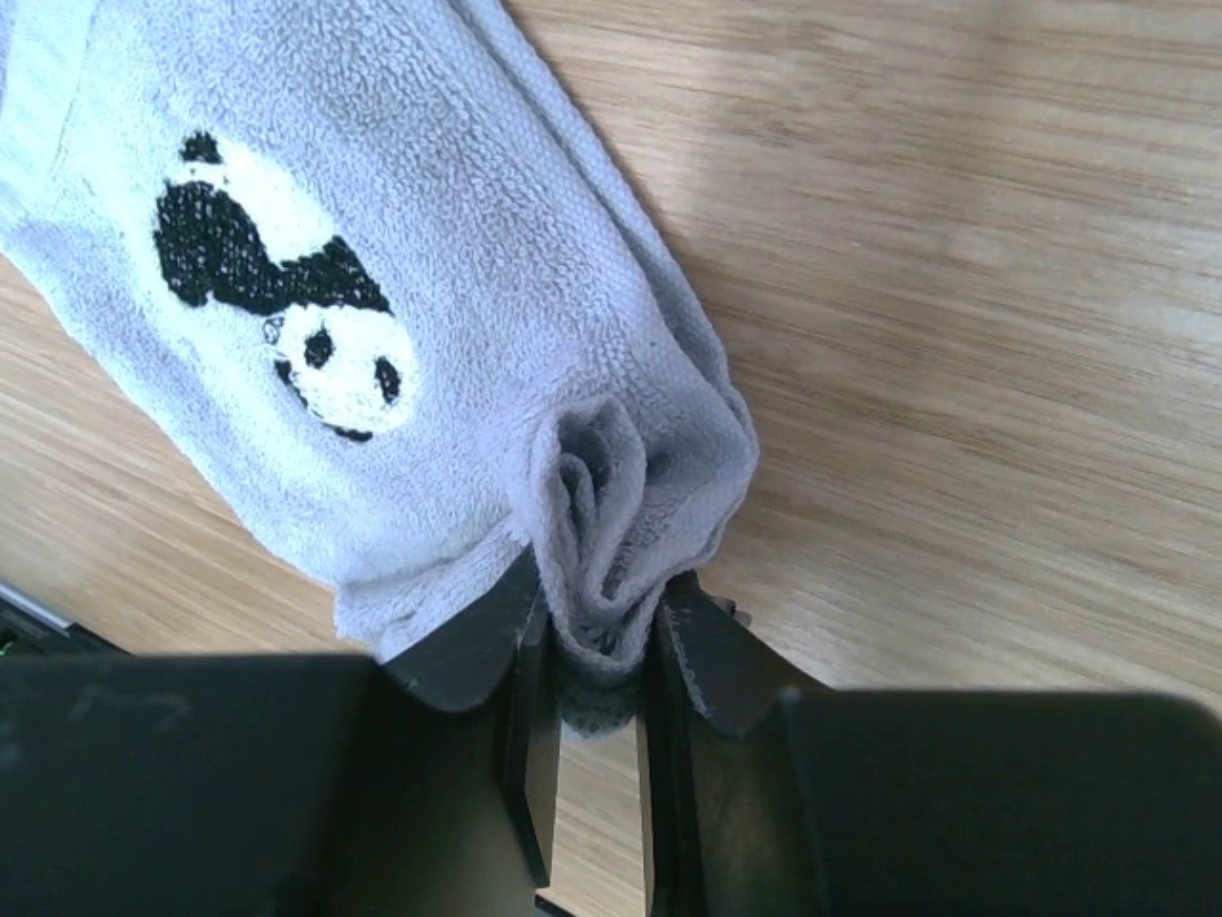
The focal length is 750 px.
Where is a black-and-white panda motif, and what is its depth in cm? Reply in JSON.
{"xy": [249, 243], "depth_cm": 14.8}
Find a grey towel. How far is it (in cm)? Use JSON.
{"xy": [337, 230], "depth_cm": 13.8}
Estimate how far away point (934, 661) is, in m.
0.142
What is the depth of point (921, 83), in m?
0.097
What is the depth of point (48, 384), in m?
0.248
